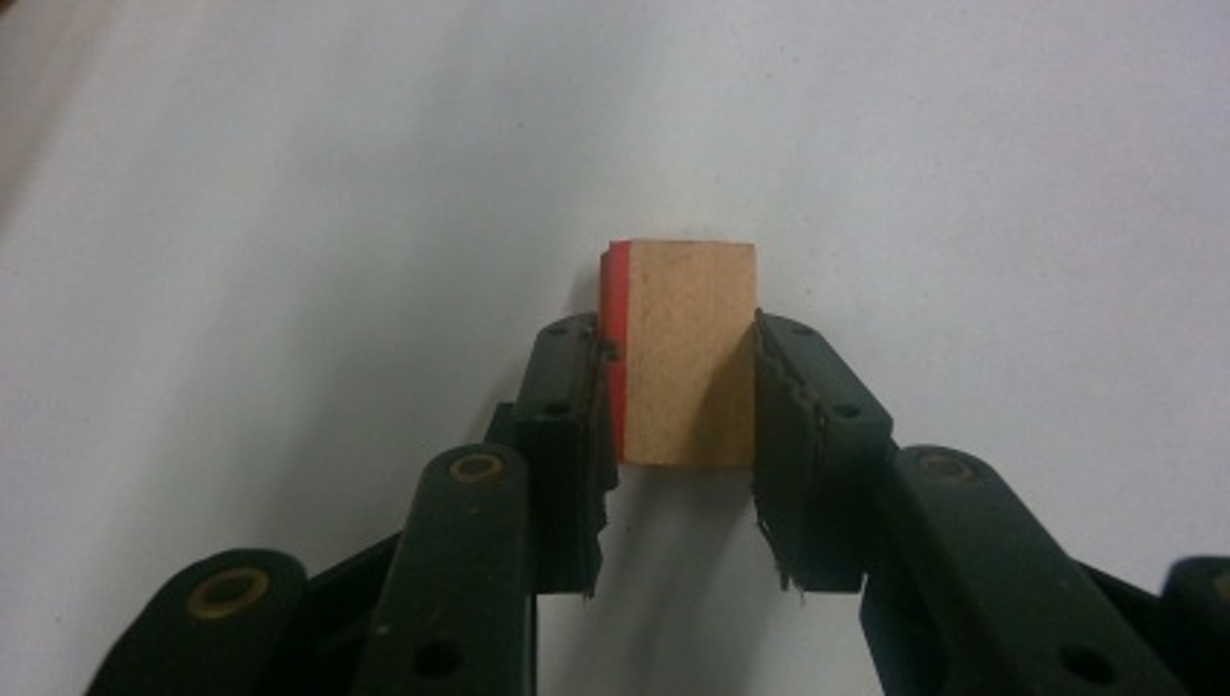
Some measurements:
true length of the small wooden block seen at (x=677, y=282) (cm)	3
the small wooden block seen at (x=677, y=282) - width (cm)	2
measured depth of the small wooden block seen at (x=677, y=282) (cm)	9
